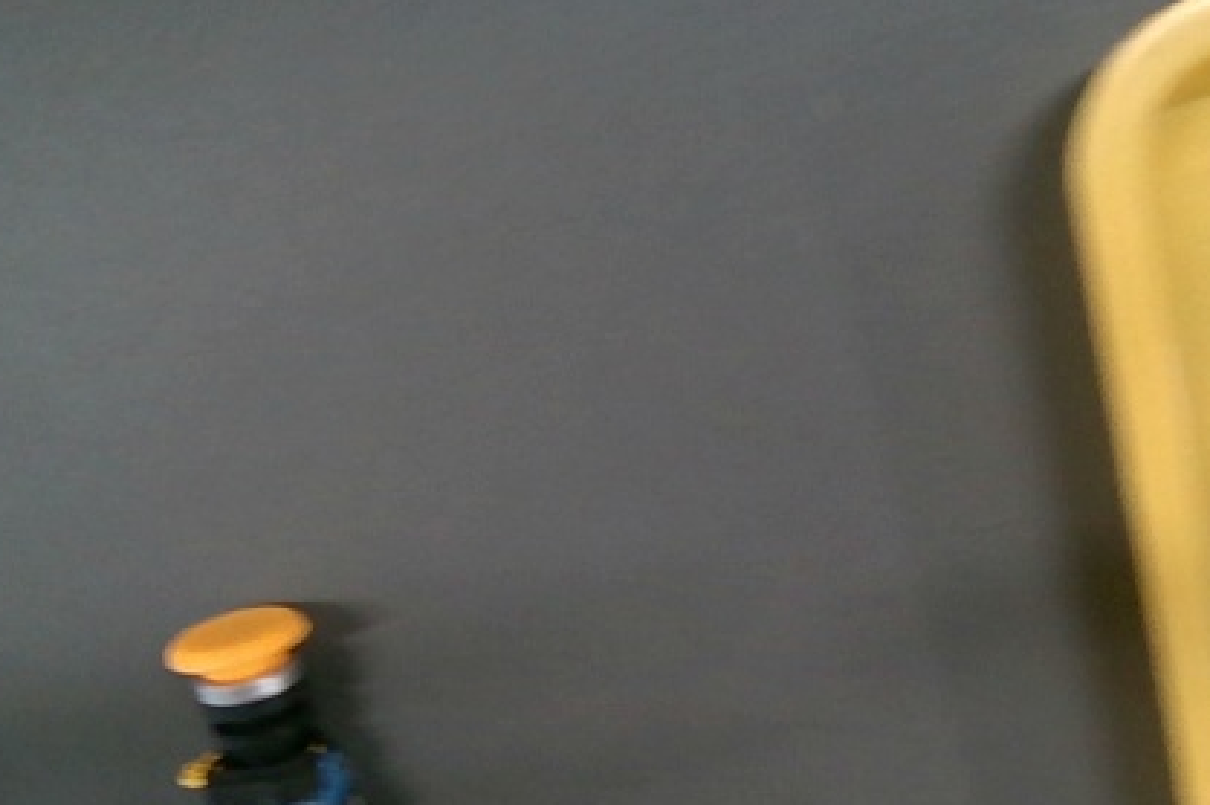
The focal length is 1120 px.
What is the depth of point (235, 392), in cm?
32.6
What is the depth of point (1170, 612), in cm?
29.1
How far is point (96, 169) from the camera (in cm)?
31.1
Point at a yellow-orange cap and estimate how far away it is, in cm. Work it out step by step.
Pixel: (235, 647)
Edge pixels: (171, 669), (311, 623)
Size in pixels = √((311 - 171)² + (669 - 623)²) = 147 px
Actual size ≈ 4.0 cm
Depth = focal length · actual size / size in pixels = 1120 · 4.0 / 147 = 30.5 cm
